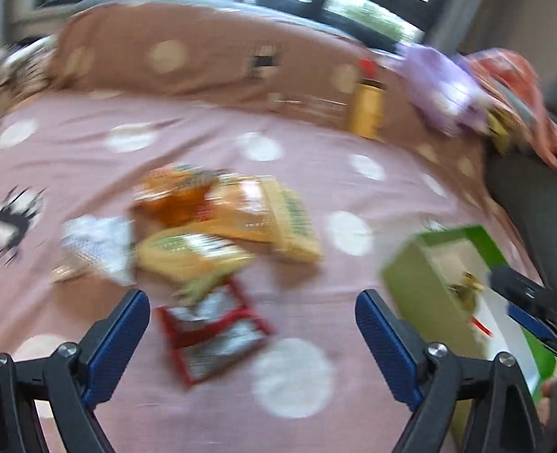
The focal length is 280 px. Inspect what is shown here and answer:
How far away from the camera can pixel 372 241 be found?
0.330 metres

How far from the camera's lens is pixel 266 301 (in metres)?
0.234

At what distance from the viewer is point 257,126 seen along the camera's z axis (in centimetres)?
42.9

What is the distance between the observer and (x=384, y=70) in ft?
1.774

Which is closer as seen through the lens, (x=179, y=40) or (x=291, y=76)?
(x=179, y=40)

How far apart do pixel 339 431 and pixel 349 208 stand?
0.269 metres

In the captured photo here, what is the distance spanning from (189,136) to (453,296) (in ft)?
1.209

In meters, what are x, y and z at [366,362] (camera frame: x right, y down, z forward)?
(0.081, 0.122, 0.217)

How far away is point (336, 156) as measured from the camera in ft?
1.470

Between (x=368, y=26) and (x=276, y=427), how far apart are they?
1495 mm

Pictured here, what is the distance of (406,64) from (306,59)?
0.263 meters

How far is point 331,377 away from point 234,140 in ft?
1.066

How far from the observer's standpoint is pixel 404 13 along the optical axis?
0.940 m

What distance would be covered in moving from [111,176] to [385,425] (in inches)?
14.55

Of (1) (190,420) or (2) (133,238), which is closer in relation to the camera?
(1) (190,420)

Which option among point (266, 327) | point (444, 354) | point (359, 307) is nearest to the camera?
point (444, 354)

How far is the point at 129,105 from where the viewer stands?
366 millimetres

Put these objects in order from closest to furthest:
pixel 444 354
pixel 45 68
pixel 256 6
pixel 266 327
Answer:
pixel 444 354 < pixel 266 327 < pixel 45 68 < pixel 256 6

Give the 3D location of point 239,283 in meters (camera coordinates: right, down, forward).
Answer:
(-0.034, 0.050, 0.238)

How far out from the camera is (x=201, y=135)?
1.187 ft

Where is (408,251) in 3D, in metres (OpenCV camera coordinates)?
(0.133, 0.027, 0.260)

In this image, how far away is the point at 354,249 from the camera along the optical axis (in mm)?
311

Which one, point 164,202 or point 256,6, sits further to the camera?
point 256,6
